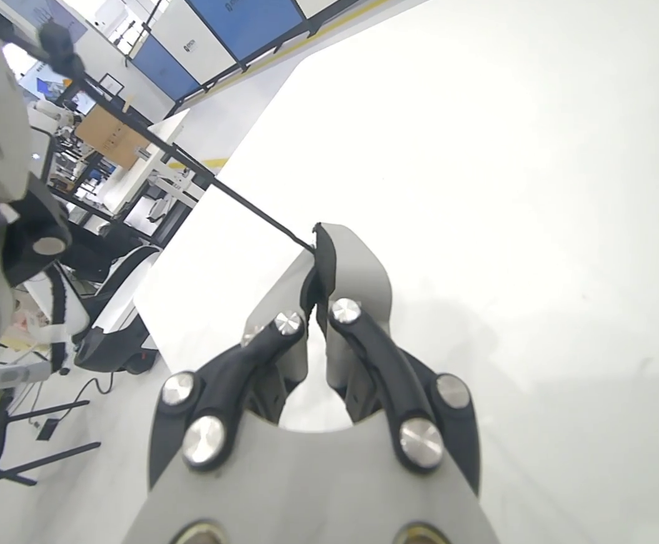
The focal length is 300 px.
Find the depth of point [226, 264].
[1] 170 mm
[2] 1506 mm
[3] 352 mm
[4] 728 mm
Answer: 3
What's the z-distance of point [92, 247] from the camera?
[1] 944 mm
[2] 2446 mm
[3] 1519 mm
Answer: 3
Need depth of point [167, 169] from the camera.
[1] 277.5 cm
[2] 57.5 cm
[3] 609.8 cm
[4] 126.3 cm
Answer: 4
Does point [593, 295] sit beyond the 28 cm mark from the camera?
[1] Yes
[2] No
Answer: 2
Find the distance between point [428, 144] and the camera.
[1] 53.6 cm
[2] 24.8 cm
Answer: 2
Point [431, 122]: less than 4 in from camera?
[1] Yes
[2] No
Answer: 2
